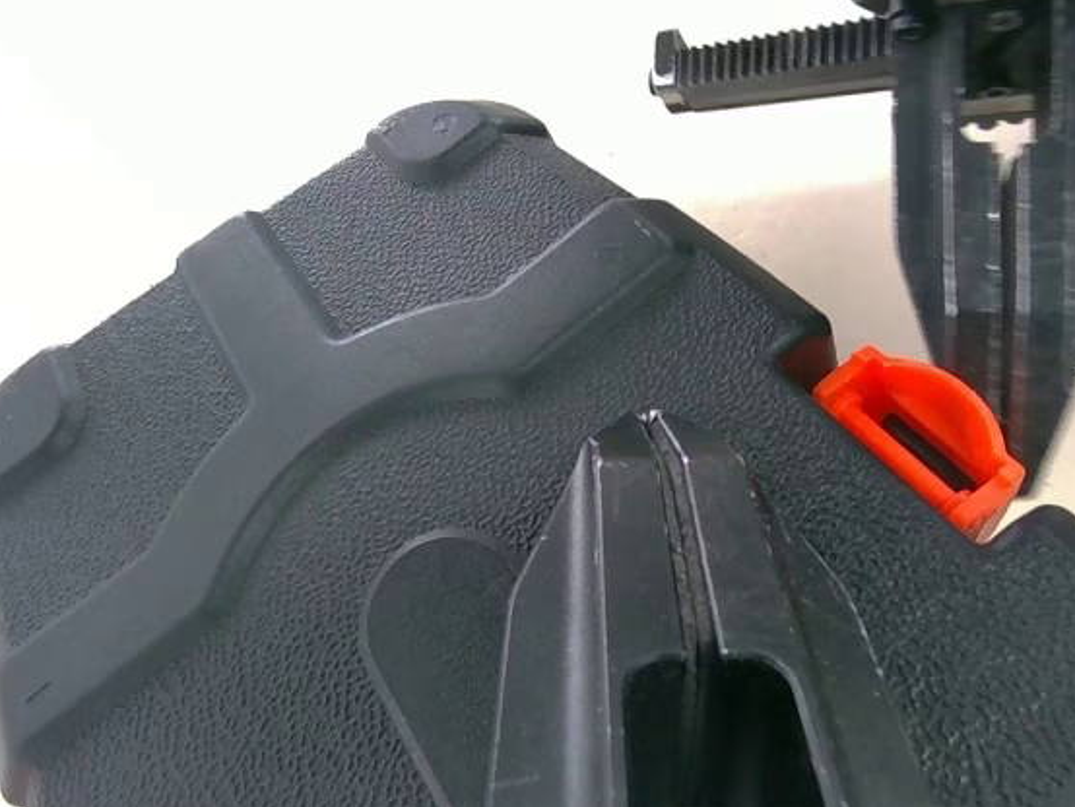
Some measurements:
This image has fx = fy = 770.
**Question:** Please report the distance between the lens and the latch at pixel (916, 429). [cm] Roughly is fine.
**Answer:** about 11cm

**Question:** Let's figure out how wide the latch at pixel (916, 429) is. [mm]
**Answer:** about 16mm

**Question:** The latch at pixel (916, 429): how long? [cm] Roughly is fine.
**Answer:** about 3cm

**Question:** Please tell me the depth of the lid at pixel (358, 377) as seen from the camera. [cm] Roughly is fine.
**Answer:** about 13cm

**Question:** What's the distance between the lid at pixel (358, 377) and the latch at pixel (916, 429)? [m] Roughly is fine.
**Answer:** about 0.09m

